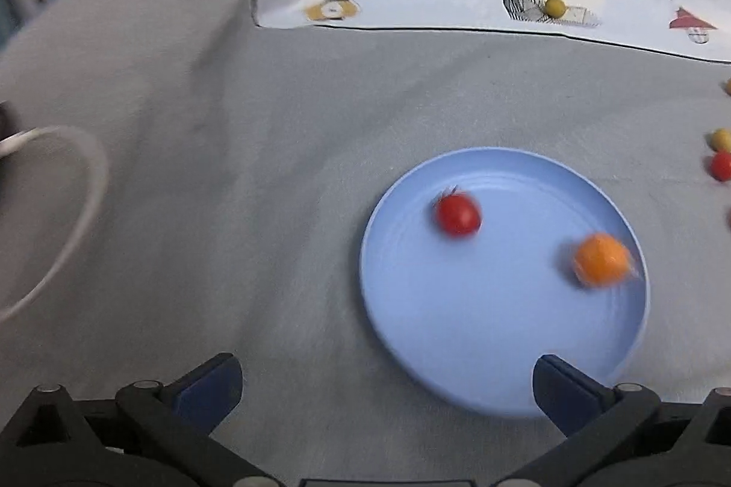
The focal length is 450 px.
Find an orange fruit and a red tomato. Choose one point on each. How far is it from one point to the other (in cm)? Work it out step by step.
Orange fruit: pixel (603, 259), depth ≈ 27.3 cm
Red tomato: pixel (456, 214), depth ≈ 29.7 cm
Gap in the image plane ≈ 10.1 cm
Depth gap = 29.7 − 27.3 = 2.4 cm
Straight-line distance = √(gap in the image plane² + depth gap²) = √(10.1² + 2.4²) = 10.4 cm
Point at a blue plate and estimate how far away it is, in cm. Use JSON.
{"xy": [464, 342], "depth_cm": 27.3}
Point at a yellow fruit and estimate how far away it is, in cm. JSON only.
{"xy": [554, 6], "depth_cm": 45.5}
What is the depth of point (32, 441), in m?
0.06
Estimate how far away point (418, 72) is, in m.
0.41
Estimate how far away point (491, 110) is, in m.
0.38
